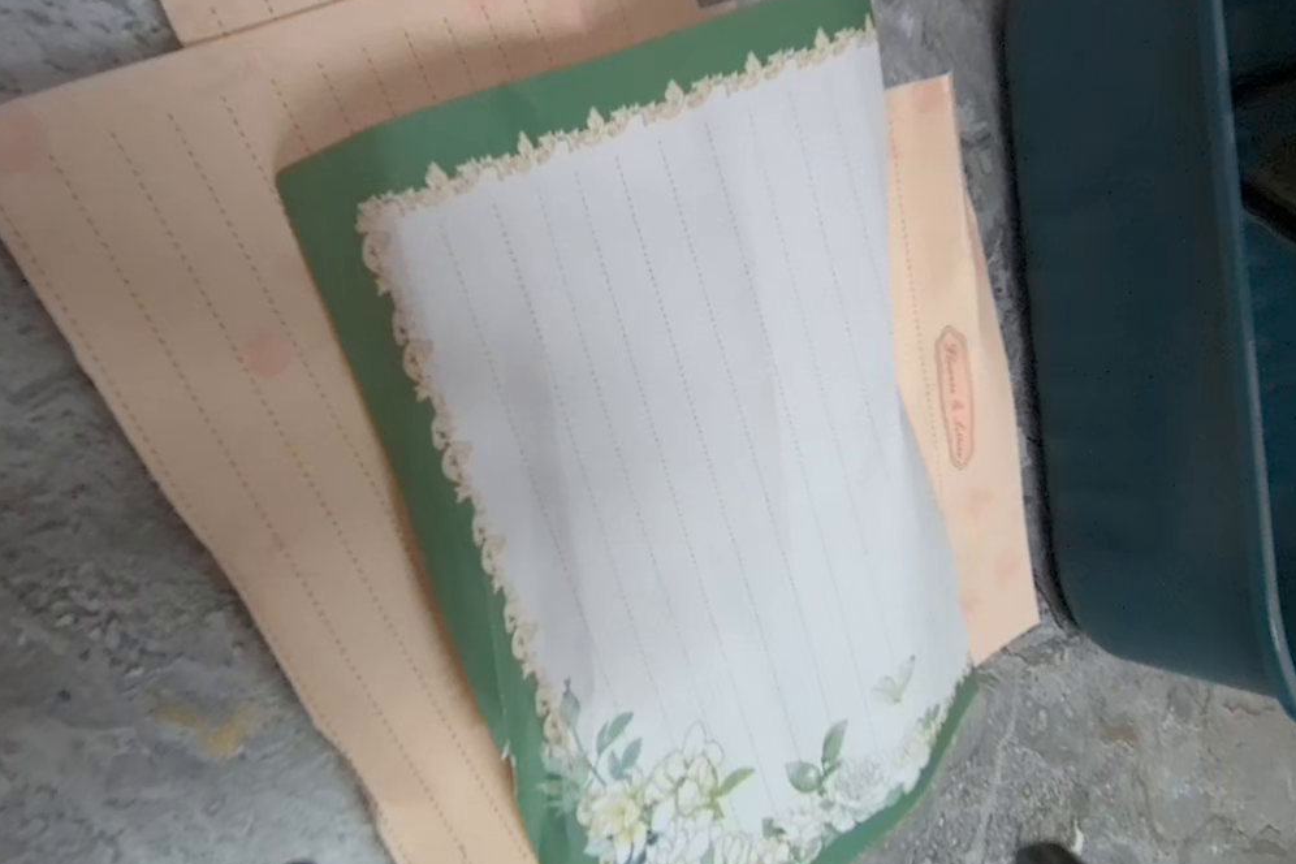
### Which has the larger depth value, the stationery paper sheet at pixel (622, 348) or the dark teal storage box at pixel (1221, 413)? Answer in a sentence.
Seen from the camera, of the stationery paper sheet at pixel (622, 348) and the dark teal storage box at pixel (1221, 413) the further one is the dark teal storage box.

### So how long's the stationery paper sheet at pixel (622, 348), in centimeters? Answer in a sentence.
End to end, the stationery paper sheet at pixel (622, 348) spans about 16.5 cm.

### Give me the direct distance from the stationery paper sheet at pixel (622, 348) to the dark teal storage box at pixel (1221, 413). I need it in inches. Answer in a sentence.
Taking depth into account, the stationery paper sheet at pixel (622, 348) and the dark teal storage box at pixel (1221, 413) are 6.5 in apart.

